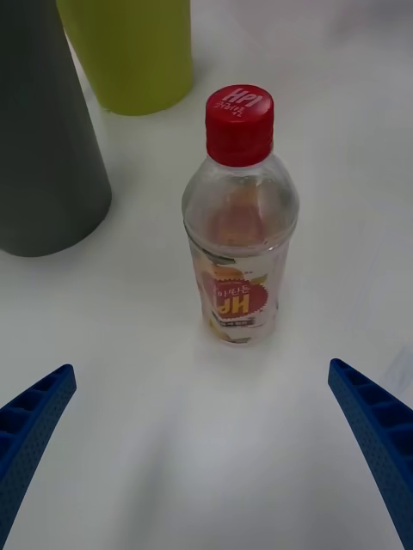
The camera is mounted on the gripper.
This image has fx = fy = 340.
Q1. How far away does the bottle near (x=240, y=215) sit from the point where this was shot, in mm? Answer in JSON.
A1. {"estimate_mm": 173}

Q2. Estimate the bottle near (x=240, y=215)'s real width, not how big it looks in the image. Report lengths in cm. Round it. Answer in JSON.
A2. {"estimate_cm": 7}

